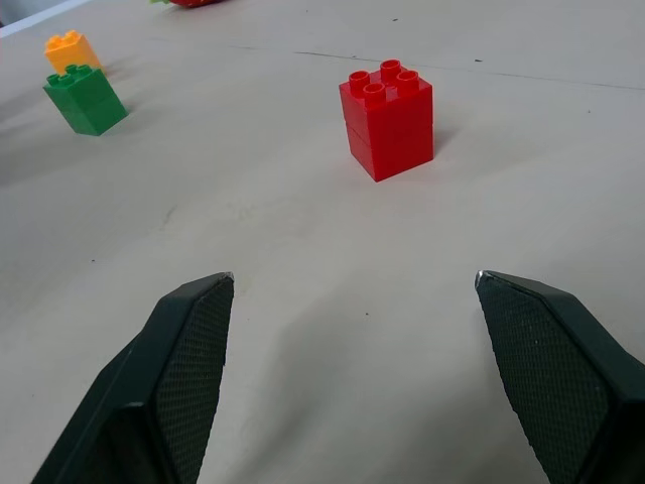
Judging by the image, how wide do you think the red cube is?
Answer:
1.5in
